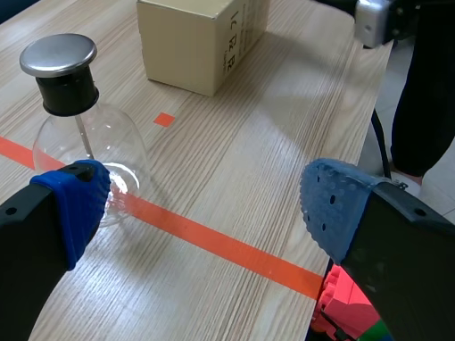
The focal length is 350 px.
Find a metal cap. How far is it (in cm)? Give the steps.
Location: (56, 55)
Endpoints: (19, 63), (96, 47)
Size in the image = √((96 − 19)² + (63 − 47)²) = 79 px
True size ≈ 4.8 cm
Distance = focal length × true size / size in the image = 350 × 4.8 / 79 = 21.3 cm
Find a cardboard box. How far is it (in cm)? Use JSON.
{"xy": [202, 24], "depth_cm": 36.3}
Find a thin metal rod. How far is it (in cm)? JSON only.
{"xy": [78, 118], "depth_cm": 24.8}
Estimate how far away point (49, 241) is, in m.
0.10
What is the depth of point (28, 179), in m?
0.35
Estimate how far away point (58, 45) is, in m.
0.23
